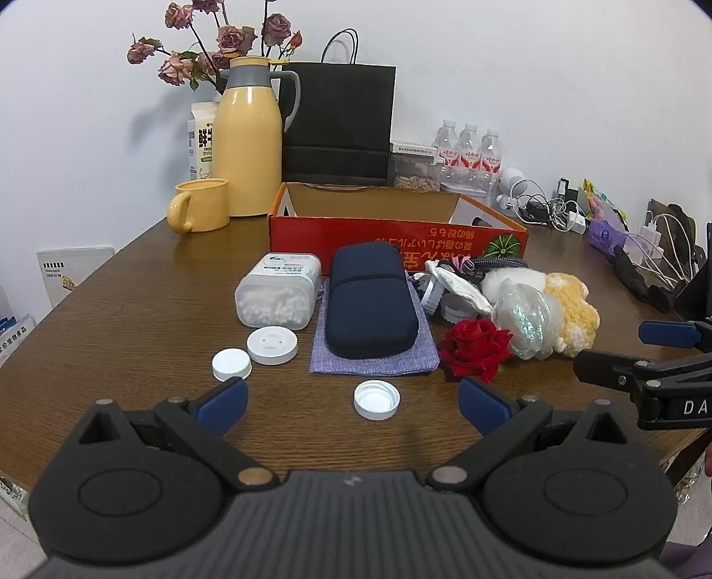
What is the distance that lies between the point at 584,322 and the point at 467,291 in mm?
118

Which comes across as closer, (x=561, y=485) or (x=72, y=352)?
(x=561, y=485)

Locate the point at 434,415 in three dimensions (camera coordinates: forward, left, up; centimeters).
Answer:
(21.3, -5.5, -8.1)

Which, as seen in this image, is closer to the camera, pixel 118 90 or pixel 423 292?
pixel 423 292

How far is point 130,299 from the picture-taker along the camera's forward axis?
312 millimetres

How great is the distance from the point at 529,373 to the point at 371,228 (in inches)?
8.76

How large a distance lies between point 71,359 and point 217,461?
270 millimetres

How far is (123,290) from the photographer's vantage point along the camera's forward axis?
0.326 meters

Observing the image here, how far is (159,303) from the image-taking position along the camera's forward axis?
0.308m

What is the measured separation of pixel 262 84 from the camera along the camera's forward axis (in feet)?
1.676

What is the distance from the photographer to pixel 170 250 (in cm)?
43.8

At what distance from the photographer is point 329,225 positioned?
1.162 ft

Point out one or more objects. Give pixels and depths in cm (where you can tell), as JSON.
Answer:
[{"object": "yellow-and-white plush", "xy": [568, 314], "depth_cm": 25.9}, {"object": "purple cloth", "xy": [424, 355], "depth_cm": 25.1}, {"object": "navy zip case", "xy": [371, 300], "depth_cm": 27.3}, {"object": "black paper bag", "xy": [340, 122], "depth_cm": 65.9}, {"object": "clear cotton-swab tub", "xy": [278, 295]}, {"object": "yellow thermos", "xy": [249, 138], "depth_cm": 52.8}]

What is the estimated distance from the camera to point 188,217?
49.2cm

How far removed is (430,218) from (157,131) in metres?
0.754

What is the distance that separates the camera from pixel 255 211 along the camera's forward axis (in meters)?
0.591

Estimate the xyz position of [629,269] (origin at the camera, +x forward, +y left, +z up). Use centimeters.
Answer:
(47.2, -52.5, 5.3)

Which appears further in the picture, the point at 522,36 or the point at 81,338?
the point at 522,36
